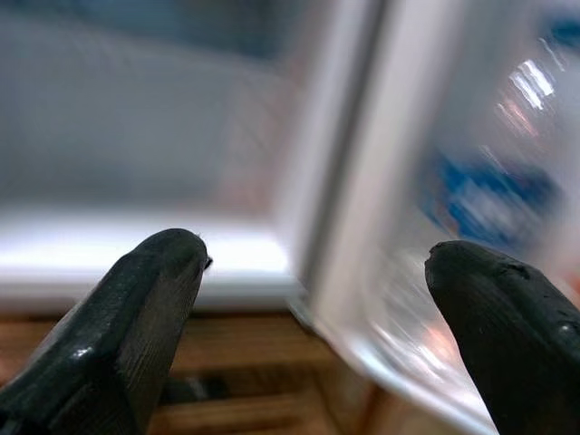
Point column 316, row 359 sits 38.0cm from the camera.
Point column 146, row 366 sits 6.8cm from the camera.
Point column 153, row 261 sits 7.3cm from the camera.
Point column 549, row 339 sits 6.1cm from the camera.
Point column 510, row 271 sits 7.2cm from the camera.
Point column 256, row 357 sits 35.9cm from the camera.
